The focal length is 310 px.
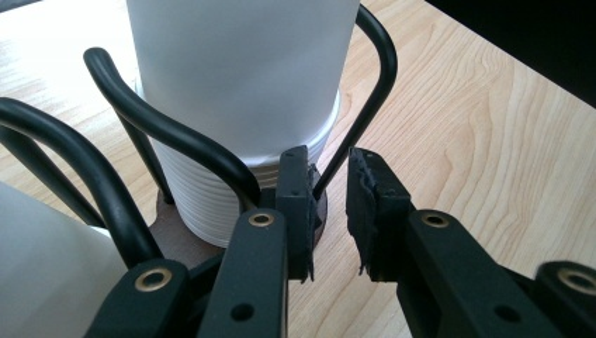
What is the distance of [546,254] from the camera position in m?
0.23

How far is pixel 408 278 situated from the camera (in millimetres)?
76

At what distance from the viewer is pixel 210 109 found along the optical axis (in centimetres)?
7.9

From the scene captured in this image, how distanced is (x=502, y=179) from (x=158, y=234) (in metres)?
0.27

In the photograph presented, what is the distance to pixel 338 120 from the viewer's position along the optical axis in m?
0.26

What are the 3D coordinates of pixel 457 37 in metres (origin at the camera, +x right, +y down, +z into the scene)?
(0.194, -0.158, 0.364)

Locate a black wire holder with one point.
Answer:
(176, 137)

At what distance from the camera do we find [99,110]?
0.22 metres

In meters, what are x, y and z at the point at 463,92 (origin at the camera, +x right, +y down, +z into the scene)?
(0.172, -0.078, 0.312)

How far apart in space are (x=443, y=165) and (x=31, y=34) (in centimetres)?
35.6

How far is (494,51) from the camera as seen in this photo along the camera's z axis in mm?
363

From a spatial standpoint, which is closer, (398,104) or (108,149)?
(108,149)

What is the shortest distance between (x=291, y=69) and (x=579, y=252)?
28.6cm

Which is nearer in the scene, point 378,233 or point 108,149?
point 378,233

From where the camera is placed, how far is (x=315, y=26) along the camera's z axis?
0.07 meters

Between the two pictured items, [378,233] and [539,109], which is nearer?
[378,233]

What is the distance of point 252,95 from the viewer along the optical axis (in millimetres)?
81

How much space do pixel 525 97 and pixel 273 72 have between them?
35.8 centimetres
